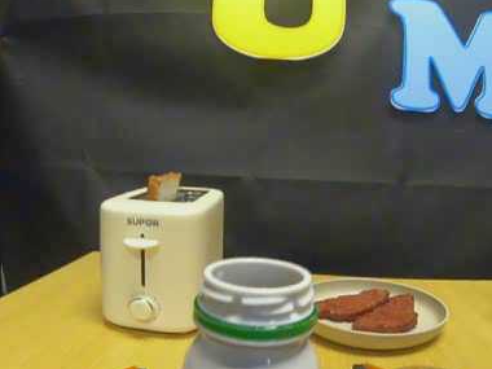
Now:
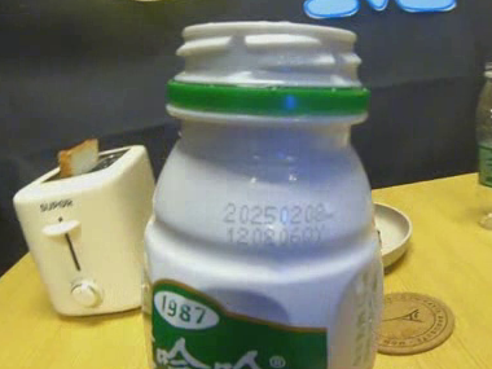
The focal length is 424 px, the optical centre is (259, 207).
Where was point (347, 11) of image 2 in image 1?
[428, 106]
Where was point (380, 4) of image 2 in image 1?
[459, 106]
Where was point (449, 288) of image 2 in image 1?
out of view
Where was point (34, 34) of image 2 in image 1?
[141, 60]
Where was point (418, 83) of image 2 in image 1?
[478, 184]
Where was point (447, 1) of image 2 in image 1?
out of view
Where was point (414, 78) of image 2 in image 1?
[476, 178]
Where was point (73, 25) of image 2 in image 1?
[179, 62]
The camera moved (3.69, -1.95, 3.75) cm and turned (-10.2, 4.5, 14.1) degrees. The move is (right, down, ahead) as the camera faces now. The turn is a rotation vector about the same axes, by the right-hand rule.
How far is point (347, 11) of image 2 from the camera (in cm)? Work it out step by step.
In image 1: (428, 106)
Lens distortion: too large to triangulate
Depth ≈ 74.0 cm
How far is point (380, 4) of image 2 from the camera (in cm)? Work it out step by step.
In image 1: (459, 106)
Lens distortion: too large to triangulate
Depth ≈ 74.3 cm
